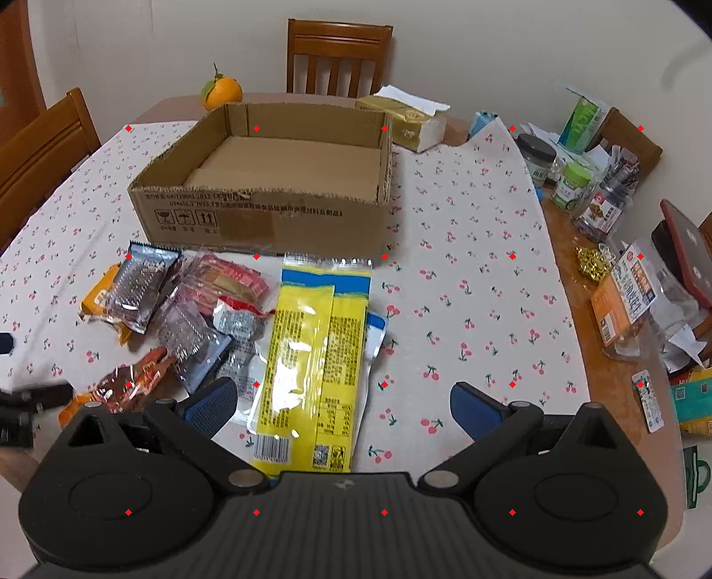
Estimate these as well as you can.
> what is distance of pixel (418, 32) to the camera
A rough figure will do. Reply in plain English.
The estimated depth of pixel (418, 32) from the camera is 0.90 m.
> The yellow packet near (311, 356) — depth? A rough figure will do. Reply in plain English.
From the viewpoint of this photo, the yellow packet near (311, 356) is 0.22 m away.
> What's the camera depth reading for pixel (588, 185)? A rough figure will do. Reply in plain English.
Pixel (588, 185) has a depth from the camera of 0.40 m.
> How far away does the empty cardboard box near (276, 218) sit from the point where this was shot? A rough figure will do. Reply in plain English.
Relative to the camera, the empty cardboard box near (276, 218) sits at a depth of 0.28 m.
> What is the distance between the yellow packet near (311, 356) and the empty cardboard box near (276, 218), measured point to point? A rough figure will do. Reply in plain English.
The straight-line distance between the yellow packet near (311, 356) and the empty cardboard box near (276, 218) is 0.13 m.
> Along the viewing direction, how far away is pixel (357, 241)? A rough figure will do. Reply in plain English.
Pixel (357, 241) appears at a camera distance of 0.30 m.
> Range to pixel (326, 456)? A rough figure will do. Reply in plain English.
Pixel (326, 456) lies at roughly 0.20 m from the camera.
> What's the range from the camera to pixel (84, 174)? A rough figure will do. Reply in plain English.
Looking through the camera, pixel (84, 174) is about 0.41 m away.
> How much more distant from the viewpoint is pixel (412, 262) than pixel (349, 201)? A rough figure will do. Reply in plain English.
The depth offset of pixel (412, 262) relative to pixel (349, 201) is 0.07 m.
